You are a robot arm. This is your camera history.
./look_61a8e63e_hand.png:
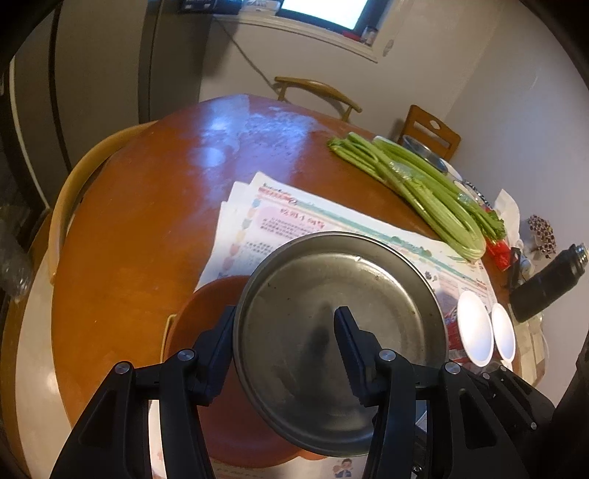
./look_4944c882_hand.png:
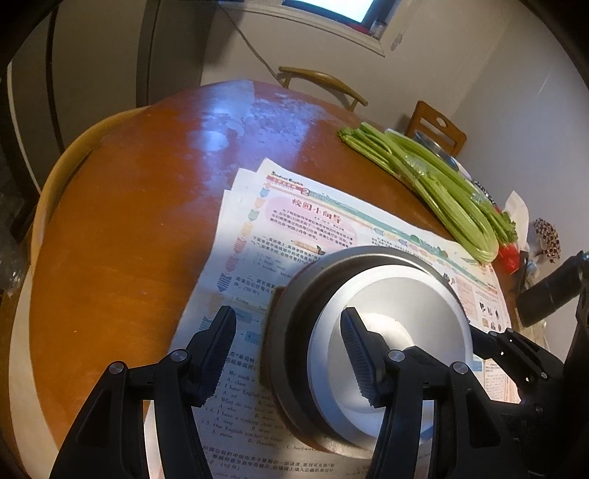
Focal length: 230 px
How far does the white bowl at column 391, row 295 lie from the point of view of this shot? 14 centimeters
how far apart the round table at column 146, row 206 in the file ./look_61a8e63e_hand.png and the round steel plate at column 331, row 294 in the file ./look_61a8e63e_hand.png 24 centimeters
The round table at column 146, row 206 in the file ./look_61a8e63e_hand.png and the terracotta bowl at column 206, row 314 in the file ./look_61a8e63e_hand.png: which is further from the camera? The round table
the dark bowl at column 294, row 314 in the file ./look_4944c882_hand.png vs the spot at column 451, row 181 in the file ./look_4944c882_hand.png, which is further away The spot at column 451, row 181 in the file ./look_4944c882_hand.png
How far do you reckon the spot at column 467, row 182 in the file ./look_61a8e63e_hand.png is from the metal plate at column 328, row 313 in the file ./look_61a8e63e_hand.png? 82 centimeters
